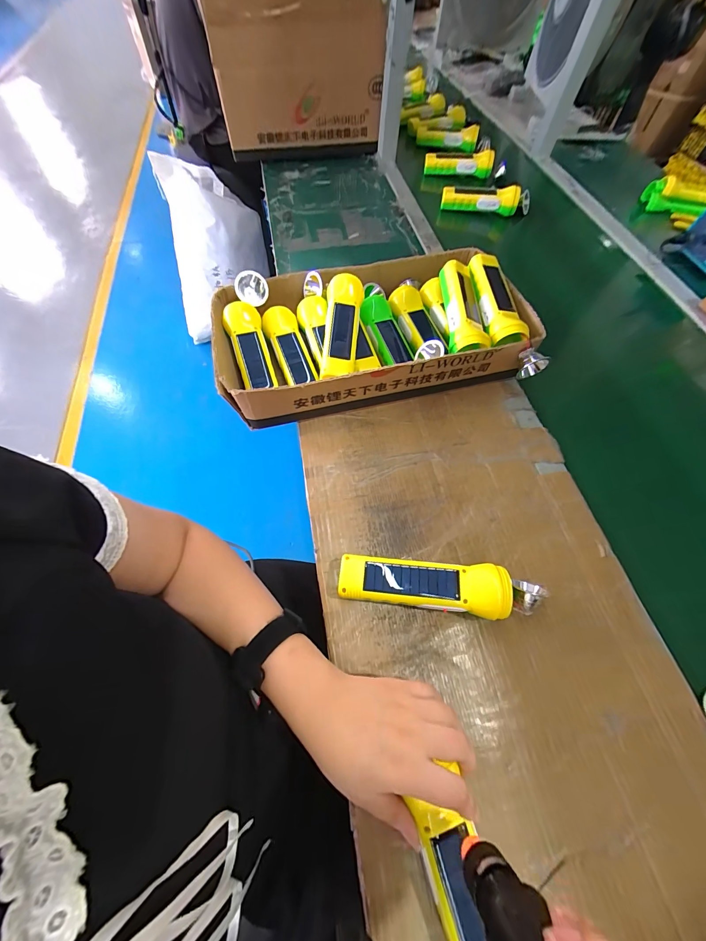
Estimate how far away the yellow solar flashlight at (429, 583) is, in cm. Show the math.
Opposite edges: (340, 569), (543, 599)
Actual size ≈ 20.8 cm
Size in the image = √((543 − 340)² + (599 − 569)²) = 205 px
Focal length ≈ 330 px
Depth = focal length × actual size ÷ size in the image = 330 × 20.8 ÷ 205 = 33.5 cm
